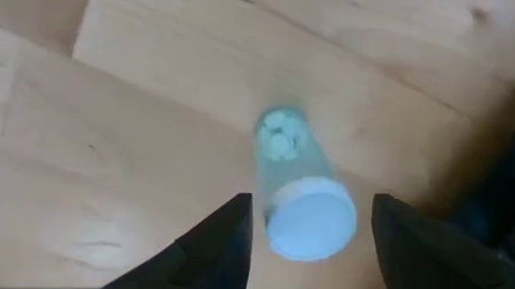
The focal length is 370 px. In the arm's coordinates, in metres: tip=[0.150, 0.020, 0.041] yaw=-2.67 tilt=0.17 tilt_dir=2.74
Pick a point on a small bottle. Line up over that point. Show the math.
Small bottle: at (310, 207)
Where the gripper would land: (320, 207)
Error right in the image: about -0.004 m
Error up in the image: about 0.005 m
Image right, in the arm's axes = (cos(yaw), sin(yaw)) = (cos(-2.67), sin(-2.67)) = (-0.891, -0.454)
Image up, in the arm's axes = (-sin(yaw), cos(yaw)) = (0.454, -0.891)
Move = error right * image right + error up * image up = -0.004 * (-0.891, -0.454) + 0.005 * (0.454, -0.891) = (0.006, -0.003) m
New position = tip + move = (0.150, 0.020) + (0.006, -0.003) = (0.156, 0.017) m
Length of the move = sqrt(0.006^2 + (-0.003)^2) = 0.007 m
Lined up already (within 0.02 m)? 0.007 < 0.02, so yes
